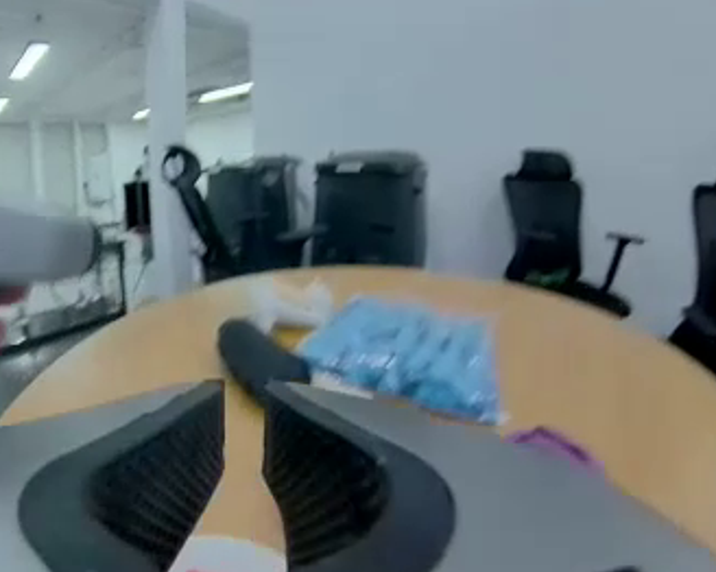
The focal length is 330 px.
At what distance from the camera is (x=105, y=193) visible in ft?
12.68

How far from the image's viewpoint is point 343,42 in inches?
76.18

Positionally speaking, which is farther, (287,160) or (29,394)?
(287,160)

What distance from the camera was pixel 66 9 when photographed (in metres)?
1.24

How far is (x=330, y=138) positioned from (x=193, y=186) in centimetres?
139.7

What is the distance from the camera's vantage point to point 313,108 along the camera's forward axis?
7.101 ft

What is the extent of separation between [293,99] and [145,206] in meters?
1.53

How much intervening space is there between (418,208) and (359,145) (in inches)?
30.56

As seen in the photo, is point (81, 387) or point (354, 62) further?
point (354, 62)

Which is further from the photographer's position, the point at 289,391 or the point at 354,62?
the point at 354,62

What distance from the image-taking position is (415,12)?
1.74 meters

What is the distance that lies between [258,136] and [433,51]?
4.780 feet

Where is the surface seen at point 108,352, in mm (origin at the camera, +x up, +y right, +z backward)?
(-116, -356, -398)

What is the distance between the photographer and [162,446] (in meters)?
0.07

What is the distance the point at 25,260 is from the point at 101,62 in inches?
156.59

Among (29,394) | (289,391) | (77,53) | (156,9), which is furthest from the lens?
(77,53)

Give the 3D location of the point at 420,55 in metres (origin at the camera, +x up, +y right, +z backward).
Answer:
(1.415, 0.481, -1.845)

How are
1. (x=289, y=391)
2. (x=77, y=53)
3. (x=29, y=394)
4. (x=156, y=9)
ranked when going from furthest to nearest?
1. (x=77, y=53)
2. (x=156, y=9)
3. (x=29, y=394)
4. (x=289, y=391)

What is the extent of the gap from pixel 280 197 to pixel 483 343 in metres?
1.69

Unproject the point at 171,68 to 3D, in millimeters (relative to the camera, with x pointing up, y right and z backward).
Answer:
(1437, -1169, -1628)

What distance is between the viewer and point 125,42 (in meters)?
1.99

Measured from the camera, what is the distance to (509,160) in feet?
6.35

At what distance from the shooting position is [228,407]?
361mm
